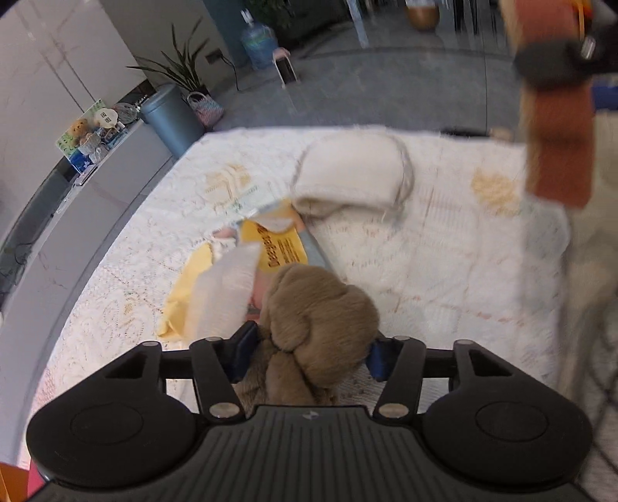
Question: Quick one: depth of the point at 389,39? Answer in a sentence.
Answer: It's 166.3 cm away.

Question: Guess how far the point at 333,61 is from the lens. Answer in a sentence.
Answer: Its depth is about 160.2 cm.

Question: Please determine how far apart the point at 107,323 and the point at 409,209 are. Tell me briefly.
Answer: Close to 37.3 cm.

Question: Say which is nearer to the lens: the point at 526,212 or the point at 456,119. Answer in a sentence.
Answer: It looks like the point at 526,212 is nearer.

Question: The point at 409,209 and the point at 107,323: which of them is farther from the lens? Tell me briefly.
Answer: Farther: the point at 107,323

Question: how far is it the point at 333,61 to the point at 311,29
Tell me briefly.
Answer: 97.3 cm

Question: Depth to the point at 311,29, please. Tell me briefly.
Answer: Depth: 208.4 cm.

